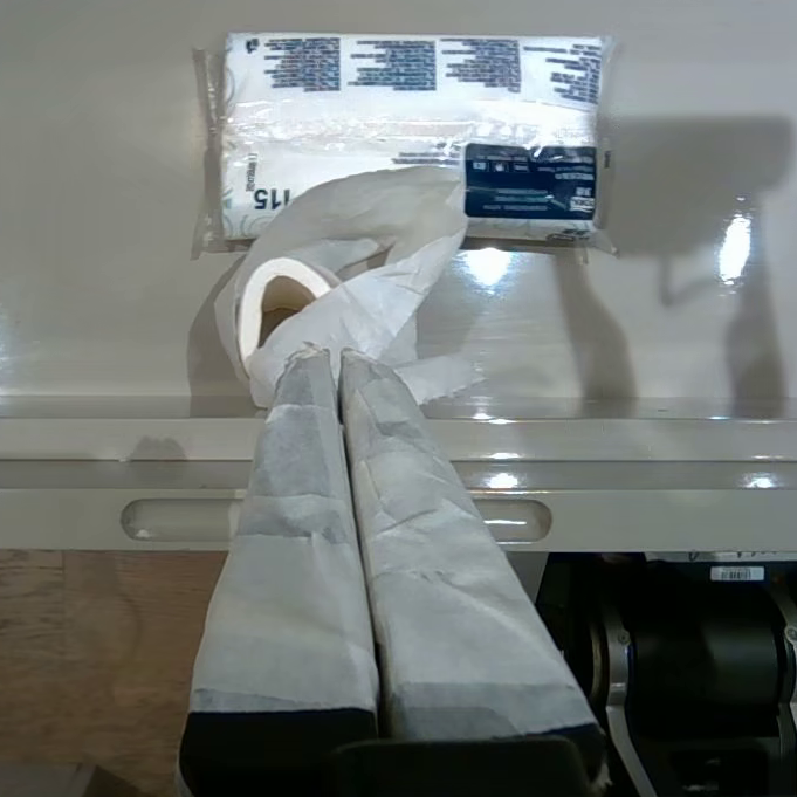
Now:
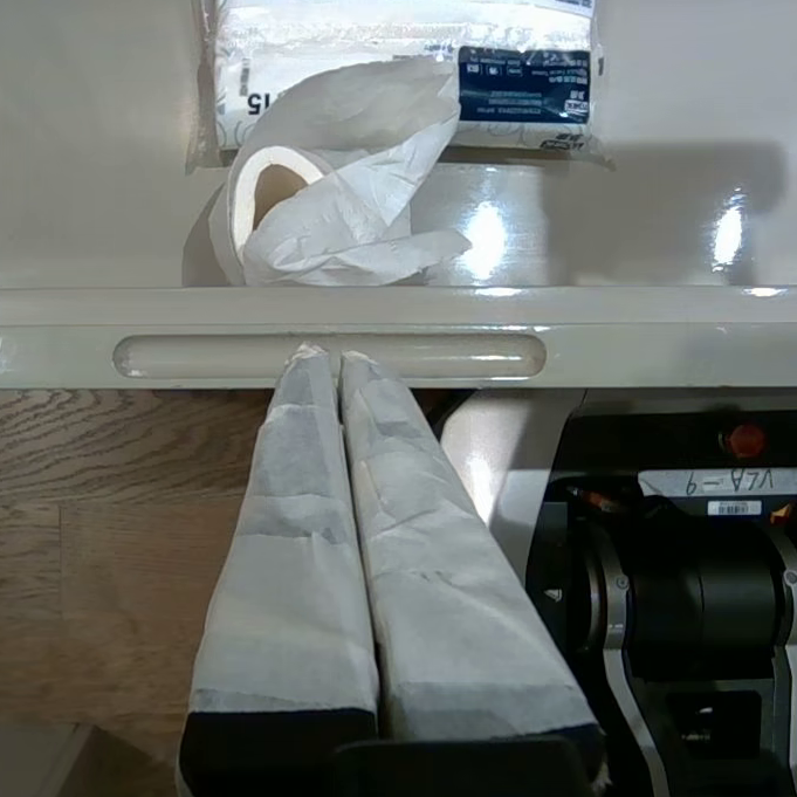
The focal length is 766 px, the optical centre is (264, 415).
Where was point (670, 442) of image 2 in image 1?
hidden
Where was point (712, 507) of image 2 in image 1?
[715, 572]
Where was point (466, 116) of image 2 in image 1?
[472, 213]
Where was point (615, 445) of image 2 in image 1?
hidden
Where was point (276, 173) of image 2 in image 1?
[284, 284]
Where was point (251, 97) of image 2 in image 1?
[257, 192]
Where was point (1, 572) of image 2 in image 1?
[5, 613]
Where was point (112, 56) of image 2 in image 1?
[120, 143]
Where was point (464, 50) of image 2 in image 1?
[470, 148]
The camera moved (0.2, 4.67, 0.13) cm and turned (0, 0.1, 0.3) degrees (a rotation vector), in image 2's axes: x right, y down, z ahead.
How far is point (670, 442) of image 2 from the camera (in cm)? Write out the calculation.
Match in image 1: hidden, so can't triangulate
Depth ~ 57.5 cm
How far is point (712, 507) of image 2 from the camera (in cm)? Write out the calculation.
Match in image 1: (715, 572)
Lens distortion: small
With the camera's turn undone = (715, 572) rotated by (0, -0.1, -0.3) degrees = (714, 569)
Shift in y = 569 - 507 = 62 px
Pixels from centre = 569 - 415 = 154 px
Depth = (focal length * move down - pixels from centre * move ahead) / shift = (766 * 4.67 - 154 * 0.13) / 62 = (3577.22 - 20.02) / 62 = 3557.2 / 62 = 57.4 cm
